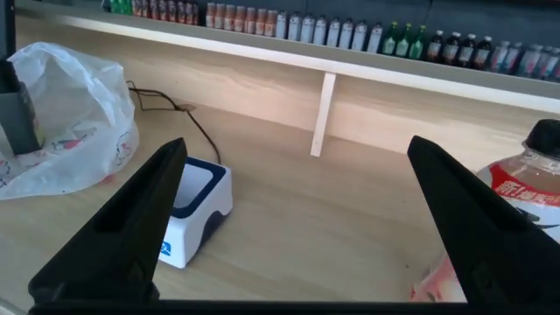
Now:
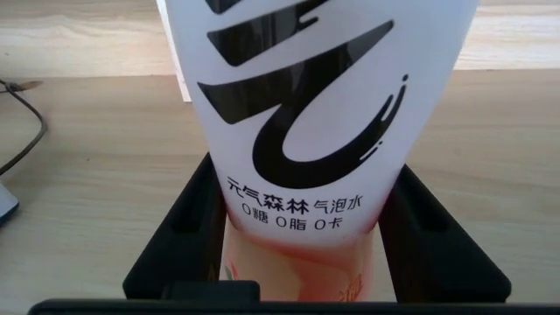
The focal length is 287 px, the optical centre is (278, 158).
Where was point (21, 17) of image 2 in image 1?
[201, 63]
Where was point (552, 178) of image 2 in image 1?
out of view
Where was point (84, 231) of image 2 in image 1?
[275, 233]
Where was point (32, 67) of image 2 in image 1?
[189, 94]
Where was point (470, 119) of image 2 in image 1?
hidden
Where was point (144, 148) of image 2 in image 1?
[294, 184]
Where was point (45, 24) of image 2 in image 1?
[216, 71]
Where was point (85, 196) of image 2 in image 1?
[266, 210]
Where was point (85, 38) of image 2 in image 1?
[239, 86]
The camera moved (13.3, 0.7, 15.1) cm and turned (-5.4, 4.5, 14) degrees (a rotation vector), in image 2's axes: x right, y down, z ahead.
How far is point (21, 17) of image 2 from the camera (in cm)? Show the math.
In image 1: (201, 63)
Lens distortion: small
Corrected for the turn = (201, 63) rotated by (5.4, -4.5, -14) degrees = (148, 55)
Disparity in x = 148 - 21 = 127 px
Pixels from centre = 148 - 278 = -130 px
Depth = (focal length * move right - pixels from centre * move ahead) / disparity = (287 * 13.3 - (-130) * 15.1) / 127 = (3817.1 - (-1963)) / 127 = 5780.1 / 127 = 45.5 cm
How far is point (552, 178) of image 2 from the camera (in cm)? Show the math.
In image 1: out of view, so can't triangulate
Depth by eye ≈ 22.3 cm
